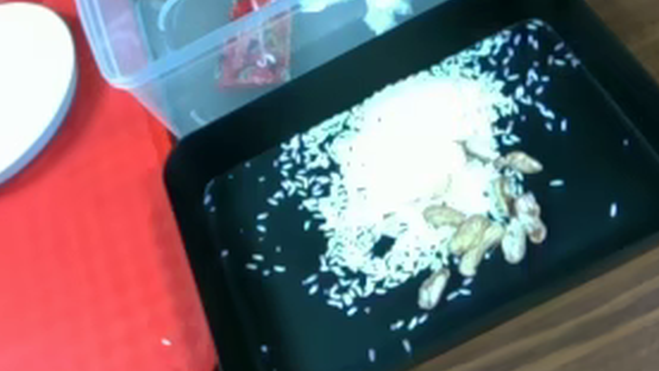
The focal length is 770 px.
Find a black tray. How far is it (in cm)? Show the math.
Location: (614, 141)
Edges: (202, 297), (647, 75)
Apparent size = √((647 − 202)² + (297 − 75)²) = 497 px
Real size ≈ 27.0 cm
Depth = focal length × real size / apparent size = 770 × 27.0 / 497 = 41.8 cm
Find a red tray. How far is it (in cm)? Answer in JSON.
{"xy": [27, 284], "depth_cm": 50.5}
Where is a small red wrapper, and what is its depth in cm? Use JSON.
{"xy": [255, 55], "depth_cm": 45.8}
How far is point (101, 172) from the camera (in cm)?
53.7
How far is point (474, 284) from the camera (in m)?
0.408
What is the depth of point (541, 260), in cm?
40.4
